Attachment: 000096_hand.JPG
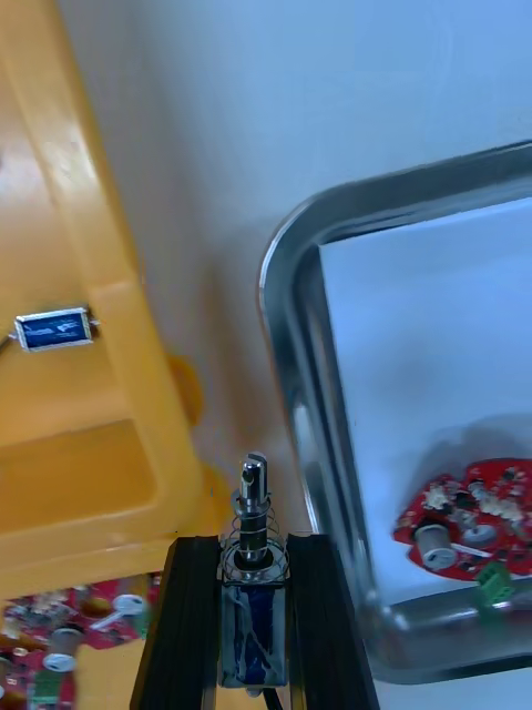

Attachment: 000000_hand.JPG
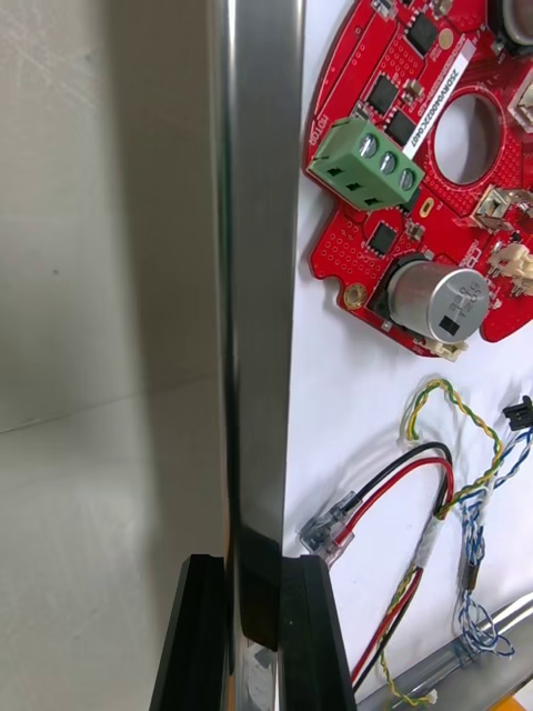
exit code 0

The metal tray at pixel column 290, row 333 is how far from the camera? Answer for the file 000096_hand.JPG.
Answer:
~17.2 cm
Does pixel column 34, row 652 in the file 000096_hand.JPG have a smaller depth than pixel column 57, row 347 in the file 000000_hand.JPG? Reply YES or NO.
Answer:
NO
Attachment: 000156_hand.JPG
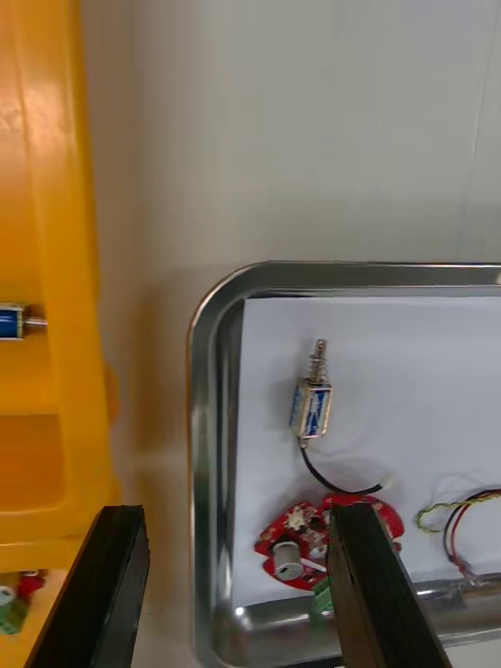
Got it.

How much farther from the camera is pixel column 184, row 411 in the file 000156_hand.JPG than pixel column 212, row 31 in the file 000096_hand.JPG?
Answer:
6.1 cm
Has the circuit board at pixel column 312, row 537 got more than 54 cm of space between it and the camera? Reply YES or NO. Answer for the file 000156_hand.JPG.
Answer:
NO
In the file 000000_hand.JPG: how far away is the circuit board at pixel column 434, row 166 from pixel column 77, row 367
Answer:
~10.4 cm
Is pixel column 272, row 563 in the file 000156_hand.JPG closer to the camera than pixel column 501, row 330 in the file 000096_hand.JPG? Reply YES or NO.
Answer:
NO
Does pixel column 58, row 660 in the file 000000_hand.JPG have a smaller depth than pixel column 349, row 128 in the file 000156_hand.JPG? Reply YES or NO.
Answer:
YES
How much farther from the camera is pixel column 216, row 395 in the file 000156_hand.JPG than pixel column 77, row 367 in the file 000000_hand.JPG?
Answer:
10.6 cm
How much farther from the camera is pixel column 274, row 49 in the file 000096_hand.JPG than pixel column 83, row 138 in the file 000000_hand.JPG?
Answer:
8.9 cm
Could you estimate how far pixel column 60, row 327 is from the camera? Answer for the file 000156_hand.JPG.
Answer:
~13.6 cm
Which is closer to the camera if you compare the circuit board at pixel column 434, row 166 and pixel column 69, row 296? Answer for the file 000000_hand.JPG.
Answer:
pixel column 69, row 296
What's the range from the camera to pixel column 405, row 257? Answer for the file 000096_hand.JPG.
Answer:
~18.9 cm
